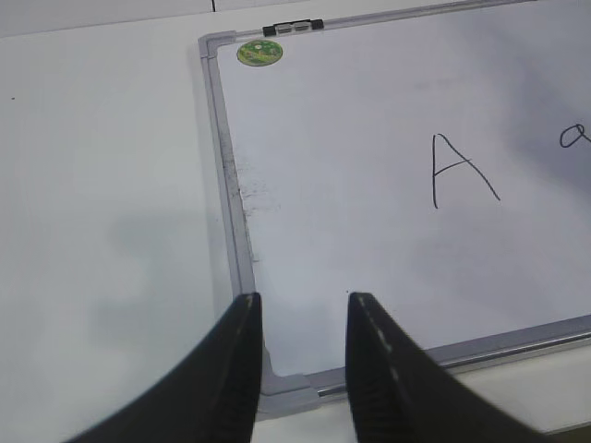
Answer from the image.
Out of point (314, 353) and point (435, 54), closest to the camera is point (314, 353).
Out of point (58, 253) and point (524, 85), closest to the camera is point (58, 253).
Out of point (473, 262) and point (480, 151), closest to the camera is point (473, 262).
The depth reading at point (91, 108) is 50 centimetres.
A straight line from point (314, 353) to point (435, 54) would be 38 centimetres long.
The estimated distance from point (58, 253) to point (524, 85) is 49 centimetres.
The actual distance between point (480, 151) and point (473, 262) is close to 13 centimetres.
